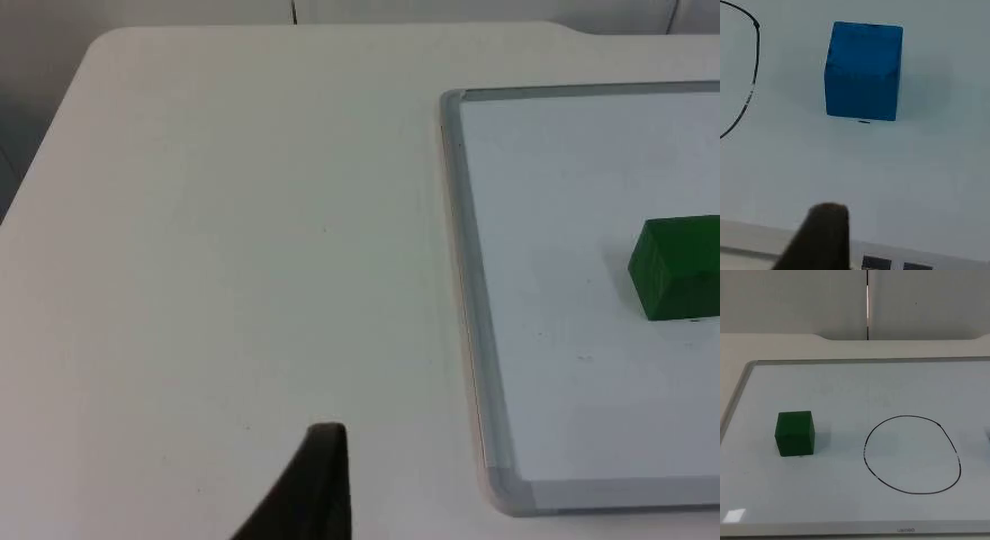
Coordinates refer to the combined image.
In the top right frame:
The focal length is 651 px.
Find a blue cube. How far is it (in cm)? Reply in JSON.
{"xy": [865, 71], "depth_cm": 43.1}
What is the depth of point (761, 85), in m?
0.490
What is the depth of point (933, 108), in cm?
47.4
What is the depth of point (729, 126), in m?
0.466
